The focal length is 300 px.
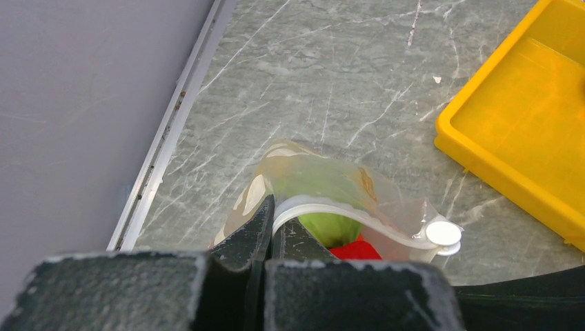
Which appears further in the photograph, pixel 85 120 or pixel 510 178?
pixel 85 120

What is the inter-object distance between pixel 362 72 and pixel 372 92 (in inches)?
1.37

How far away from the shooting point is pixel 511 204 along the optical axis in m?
0.347

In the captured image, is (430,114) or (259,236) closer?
(259,236)

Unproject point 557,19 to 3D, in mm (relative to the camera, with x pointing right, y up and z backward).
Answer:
(335, 187, -373)

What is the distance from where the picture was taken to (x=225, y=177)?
1.267 feet

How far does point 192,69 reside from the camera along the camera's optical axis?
45.6 cm

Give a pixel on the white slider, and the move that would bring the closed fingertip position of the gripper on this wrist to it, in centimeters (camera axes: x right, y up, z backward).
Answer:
(441, 235), offset (8.0, -1.6, 0.4)

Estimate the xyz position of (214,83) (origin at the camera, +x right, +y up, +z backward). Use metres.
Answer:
(-0.112, 0.122, -0.432)

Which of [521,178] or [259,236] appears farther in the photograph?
[521,178]

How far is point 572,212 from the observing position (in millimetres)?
280

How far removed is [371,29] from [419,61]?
0.085 m

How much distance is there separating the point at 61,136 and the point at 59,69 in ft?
0.226

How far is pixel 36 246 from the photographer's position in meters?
0.311

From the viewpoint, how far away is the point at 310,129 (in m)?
0.397

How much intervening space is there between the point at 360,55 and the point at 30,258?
0.468 m

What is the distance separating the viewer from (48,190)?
310 mm

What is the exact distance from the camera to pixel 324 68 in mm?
424
